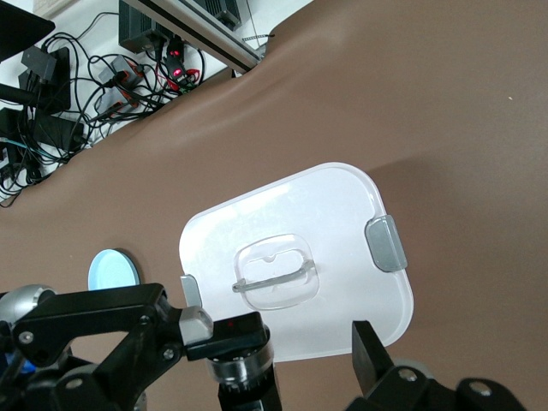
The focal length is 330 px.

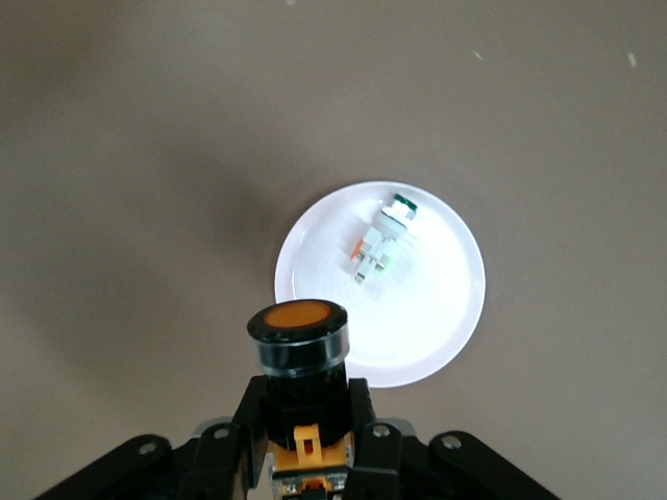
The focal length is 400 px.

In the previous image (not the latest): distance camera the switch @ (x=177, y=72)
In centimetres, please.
72.7 cm
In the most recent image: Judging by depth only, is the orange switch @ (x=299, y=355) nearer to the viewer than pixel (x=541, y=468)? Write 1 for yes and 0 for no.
1
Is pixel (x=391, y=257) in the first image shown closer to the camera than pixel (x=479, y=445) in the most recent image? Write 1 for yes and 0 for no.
0
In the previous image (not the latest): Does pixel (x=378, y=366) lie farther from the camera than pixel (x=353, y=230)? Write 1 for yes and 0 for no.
0
